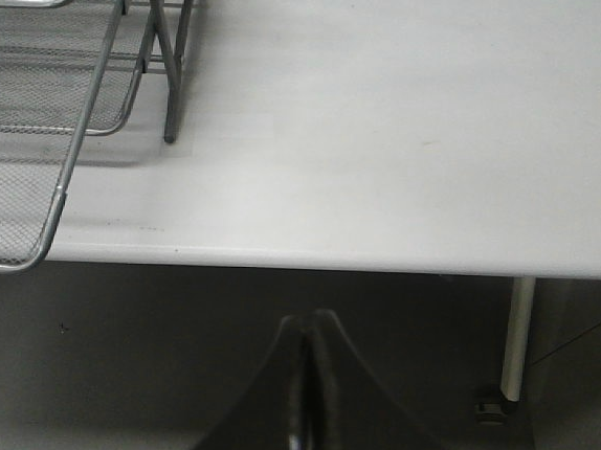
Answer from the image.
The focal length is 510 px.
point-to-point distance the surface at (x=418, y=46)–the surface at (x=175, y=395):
0.883 m
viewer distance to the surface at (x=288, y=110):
0.498 m
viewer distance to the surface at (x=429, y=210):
0.447 m
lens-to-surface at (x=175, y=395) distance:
1.112 m
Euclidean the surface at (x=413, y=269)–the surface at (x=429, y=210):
0.056 m
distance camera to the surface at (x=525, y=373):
0.993 m
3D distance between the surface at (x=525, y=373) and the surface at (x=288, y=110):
0.769 m
